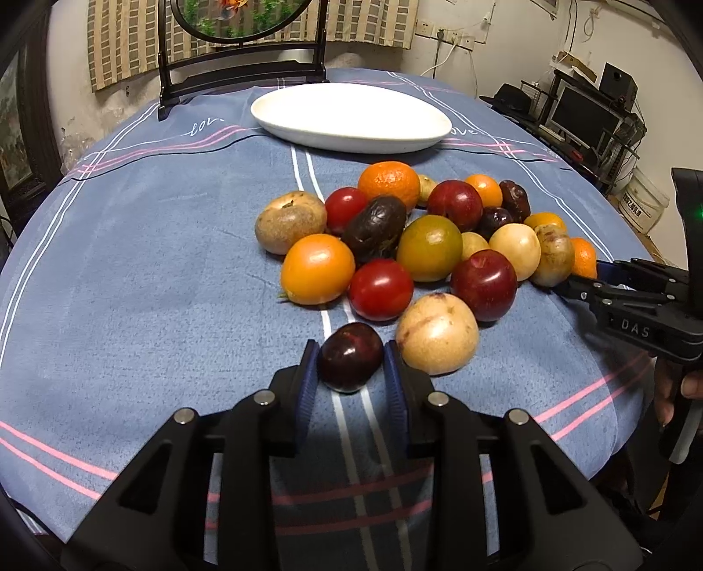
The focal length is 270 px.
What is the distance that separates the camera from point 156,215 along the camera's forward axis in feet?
0.585

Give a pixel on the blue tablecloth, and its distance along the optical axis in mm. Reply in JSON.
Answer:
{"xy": [132, 272], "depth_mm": 141}

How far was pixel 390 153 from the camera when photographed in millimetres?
243

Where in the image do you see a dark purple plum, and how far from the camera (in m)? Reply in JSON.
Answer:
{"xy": [350, 357], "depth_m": 0.105}

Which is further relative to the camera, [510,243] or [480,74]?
[480,74]

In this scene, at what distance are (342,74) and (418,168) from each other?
518 mm

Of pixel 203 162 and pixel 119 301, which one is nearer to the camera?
pixel 119 301

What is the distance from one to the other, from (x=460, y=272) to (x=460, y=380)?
0.182 feet

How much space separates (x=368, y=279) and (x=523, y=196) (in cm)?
17.3

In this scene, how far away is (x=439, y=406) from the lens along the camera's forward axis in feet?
0.230

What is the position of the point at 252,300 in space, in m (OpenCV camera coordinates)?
(-0.054, 0.012, 0.140)

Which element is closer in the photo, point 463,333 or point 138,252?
point 463,333

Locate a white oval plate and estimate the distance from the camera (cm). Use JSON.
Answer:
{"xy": [352, 117], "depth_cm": 32.6}

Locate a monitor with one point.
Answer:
(580,114)

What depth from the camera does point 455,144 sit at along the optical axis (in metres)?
0.311

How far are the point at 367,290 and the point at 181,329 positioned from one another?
0.333 feet

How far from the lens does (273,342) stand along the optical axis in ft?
0.416

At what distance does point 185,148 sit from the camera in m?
0.253

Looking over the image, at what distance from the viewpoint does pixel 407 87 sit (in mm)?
492

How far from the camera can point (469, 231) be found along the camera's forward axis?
0.596 ft

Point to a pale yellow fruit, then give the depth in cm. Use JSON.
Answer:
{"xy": [437, 335], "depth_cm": 11.0}

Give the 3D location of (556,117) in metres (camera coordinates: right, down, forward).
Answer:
(1.197, -0.943, 1.013)

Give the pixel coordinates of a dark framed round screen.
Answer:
(242,53)
